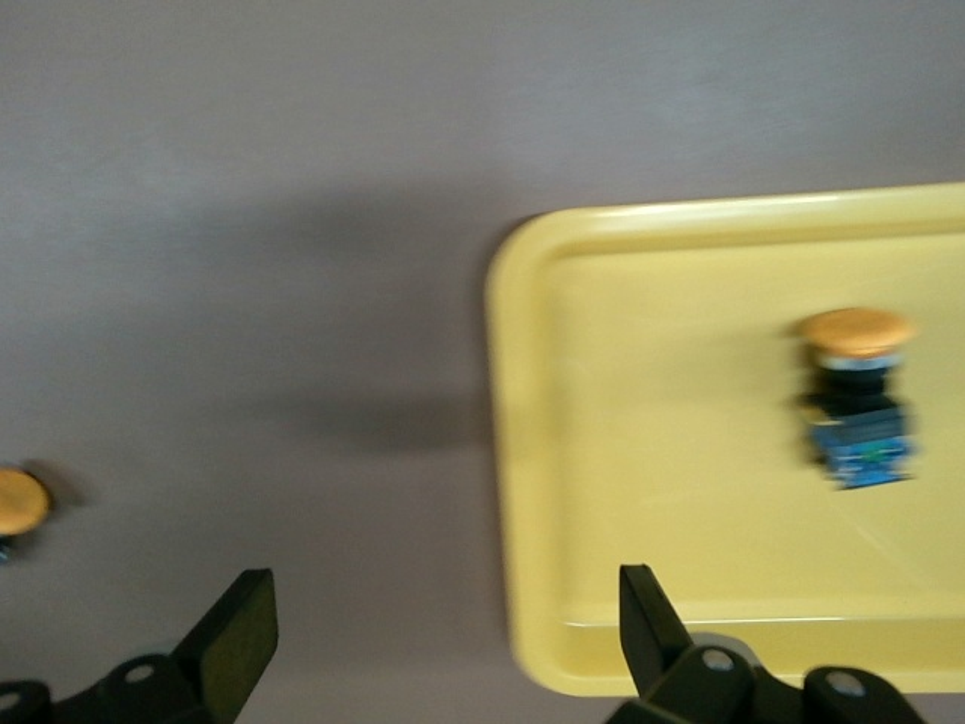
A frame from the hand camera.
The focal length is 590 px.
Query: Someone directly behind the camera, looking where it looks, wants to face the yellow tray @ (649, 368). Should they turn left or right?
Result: right
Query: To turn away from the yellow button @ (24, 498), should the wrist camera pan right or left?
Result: right
